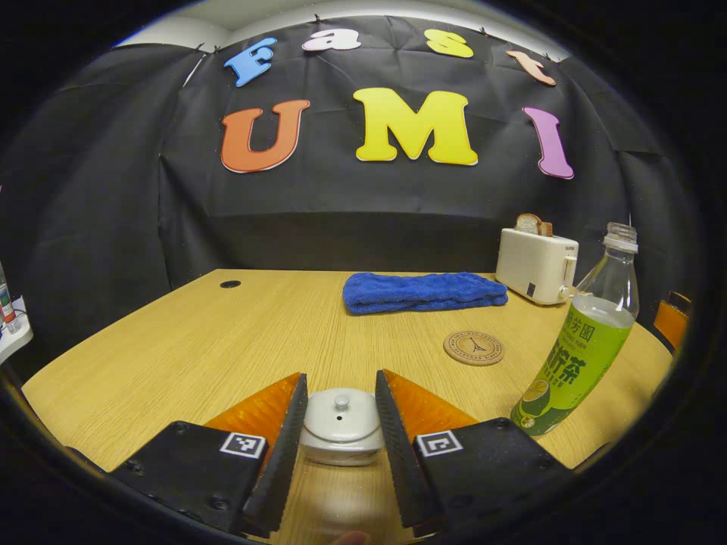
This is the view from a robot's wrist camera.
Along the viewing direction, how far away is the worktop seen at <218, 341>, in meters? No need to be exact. 0.29
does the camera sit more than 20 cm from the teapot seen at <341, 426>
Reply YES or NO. NO
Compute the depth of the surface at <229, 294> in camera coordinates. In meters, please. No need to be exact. 0.47
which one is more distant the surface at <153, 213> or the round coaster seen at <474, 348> surface at <153, 213>
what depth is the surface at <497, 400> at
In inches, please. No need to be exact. 7
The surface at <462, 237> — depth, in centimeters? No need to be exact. 61
